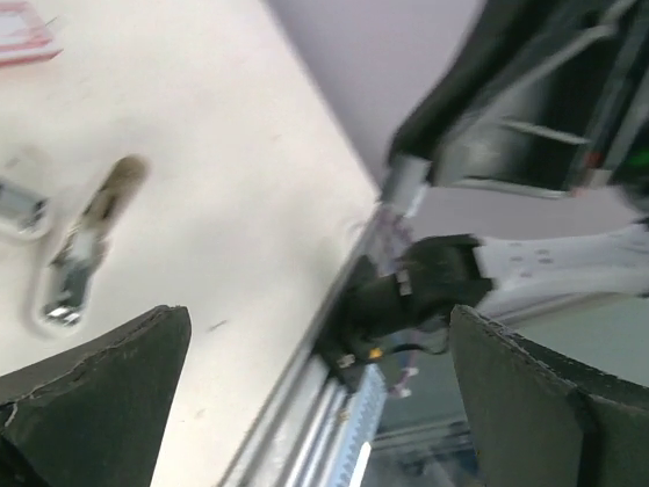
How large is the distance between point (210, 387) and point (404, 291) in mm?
221

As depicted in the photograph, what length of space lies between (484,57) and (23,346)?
24.9 cm

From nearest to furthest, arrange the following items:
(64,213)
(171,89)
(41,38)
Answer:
1. (64,213)
2. (41,38)
3. (171,89)

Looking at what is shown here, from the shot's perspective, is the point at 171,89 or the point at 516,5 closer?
the point at 516,5

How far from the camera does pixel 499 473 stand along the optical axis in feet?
0.346

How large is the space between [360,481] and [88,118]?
1.231 ft

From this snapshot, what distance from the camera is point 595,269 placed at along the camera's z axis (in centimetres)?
45.2

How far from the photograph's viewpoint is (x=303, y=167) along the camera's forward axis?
559mm

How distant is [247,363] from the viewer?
0.350 metres

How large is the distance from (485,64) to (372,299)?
1.114ft

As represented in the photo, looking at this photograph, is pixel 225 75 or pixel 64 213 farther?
pixel 225 75

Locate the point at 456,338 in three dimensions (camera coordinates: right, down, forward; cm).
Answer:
(4.1, 2.9, 14.0)

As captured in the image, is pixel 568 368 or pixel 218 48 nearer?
pixel 568 368

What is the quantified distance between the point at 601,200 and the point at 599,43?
0.608m

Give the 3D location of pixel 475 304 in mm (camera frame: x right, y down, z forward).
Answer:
(144, 58, 435)

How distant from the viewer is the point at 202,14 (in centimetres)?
50.5

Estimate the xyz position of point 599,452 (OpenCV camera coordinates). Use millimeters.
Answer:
(42, 32, 68)

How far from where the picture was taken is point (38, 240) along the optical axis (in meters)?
0.254

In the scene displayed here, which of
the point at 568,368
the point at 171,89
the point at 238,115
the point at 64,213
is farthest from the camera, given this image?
the point at 238,115

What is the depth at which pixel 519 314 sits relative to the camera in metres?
0.775

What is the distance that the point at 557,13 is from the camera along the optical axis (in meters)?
0.166

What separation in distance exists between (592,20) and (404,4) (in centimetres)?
55.3

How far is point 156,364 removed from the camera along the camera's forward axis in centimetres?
12.2
